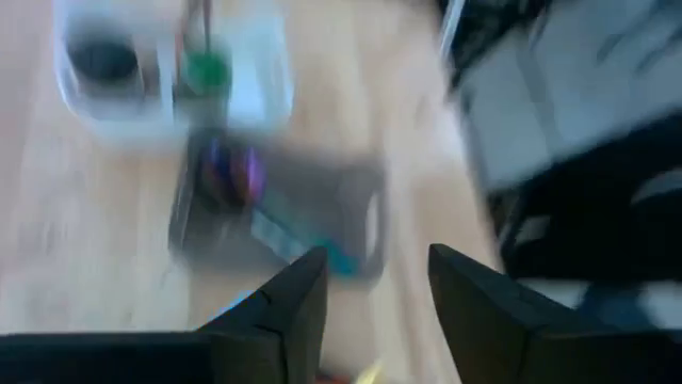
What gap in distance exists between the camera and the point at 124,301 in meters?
0.303

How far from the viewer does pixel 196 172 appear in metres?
0.346

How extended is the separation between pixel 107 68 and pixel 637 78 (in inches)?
148.57

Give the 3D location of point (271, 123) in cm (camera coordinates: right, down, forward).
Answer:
(-8.9, -8.9, 42.2)

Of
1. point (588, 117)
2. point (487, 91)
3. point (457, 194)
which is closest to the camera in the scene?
point (457, 194)

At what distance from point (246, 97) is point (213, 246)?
0.608 ft

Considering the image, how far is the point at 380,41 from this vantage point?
559 millimetres

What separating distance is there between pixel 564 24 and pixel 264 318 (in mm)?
3616

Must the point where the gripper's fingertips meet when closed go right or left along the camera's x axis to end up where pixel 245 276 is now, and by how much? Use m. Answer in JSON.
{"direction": "left", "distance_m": 0.110}

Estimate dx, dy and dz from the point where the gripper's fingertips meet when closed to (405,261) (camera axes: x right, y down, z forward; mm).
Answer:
(68, 65, 330)

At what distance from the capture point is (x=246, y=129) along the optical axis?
0.378 m

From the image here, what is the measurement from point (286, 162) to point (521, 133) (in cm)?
208.2

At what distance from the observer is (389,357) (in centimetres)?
38.8

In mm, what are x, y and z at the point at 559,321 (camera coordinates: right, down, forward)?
(38, 22, 59)

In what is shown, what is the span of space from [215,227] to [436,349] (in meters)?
0.294

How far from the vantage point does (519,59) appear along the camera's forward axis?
7.774ft

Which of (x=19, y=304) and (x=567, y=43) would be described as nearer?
(x=19, y=304)

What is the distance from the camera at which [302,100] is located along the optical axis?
454mm

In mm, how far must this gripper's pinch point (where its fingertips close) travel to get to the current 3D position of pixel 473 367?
42

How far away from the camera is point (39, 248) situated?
0.290 metres

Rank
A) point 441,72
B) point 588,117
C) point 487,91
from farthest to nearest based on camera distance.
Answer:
1. point 588,117
2. point 487,91
3. point 441,72

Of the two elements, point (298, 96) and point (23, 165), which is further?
point (298, 96)

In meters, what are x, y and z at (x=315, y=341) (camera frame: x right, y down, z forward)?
(-0.007, 0.036, 0.086)

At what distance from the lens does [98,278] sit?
30.0 cm

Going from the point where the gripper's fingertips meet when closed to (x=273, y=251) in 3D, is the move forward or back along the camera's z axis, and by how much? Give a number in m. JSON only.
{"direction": "forward", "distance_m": 0.264}

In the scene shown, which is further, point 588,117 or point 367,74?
point 588,117

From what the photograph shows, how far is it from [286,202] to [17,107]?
264 mm
